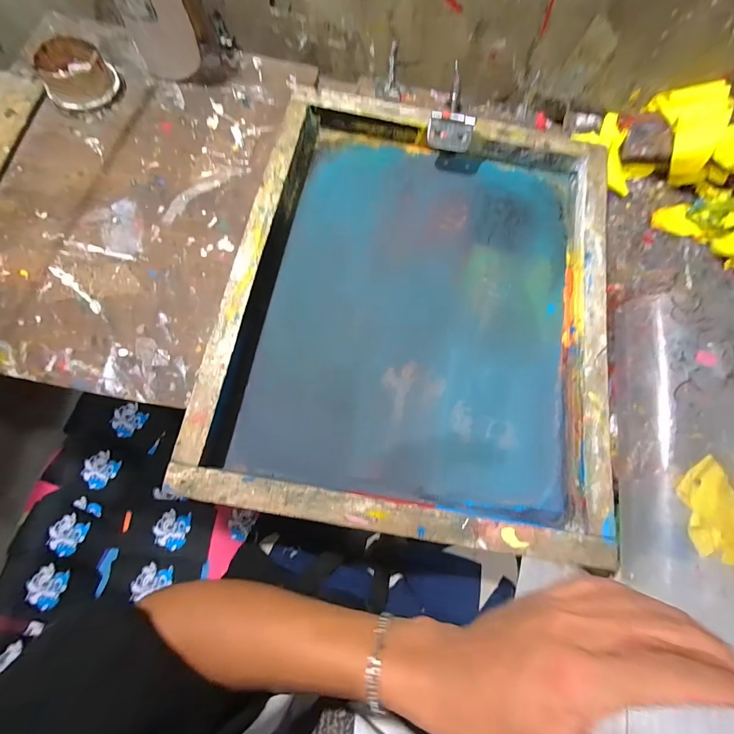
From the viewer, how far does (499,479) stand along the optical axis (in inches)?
16.40

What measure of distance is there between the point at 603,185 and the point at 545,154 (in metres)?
0.090

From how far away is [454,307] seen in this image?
46.9 centimetres

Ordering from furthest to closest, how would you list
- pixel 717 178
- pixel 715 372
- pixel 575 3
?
1. pixel 717 178
2. pixel 575 3
3. pixel 715 372

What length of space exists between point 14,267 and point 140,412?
0.656 metres

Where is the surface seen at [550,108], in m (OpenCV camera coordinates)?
(0.301, -0.425, 0.592)

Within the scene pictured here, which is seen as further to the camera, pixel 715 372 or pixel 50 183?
pixel 50 183

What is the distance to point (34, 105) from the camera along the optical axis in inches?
20.45

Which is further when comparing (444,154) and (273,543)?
(444,154)

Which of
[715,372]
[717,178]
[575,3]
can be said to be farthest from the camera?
[717,178]

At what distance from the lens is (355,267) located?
1.539ft

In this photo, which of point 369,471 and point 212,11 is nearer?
point 369,471

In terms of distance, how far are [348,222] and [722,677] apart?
1.654 ft

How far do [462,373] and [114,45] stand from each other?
2.363ft

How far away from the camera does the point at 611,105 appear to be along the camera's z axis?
1.869 ft

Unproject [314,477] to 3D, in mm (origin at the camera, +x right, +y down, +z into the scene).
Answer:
(-60, 125, 406)

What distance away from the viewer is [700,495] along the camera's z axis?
41.8cm

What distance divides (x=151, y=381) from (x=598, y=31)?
29.23 inches

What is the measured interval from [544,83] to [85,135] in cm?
68.5

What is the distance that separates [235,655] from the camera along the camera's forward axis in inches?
9.42

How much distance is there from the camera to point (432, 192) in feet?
1.689

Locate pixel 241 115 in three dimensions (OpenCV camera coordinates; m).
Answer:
(-0.188, -0.377, 0.540)

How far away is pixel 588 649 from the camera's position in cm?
17.8
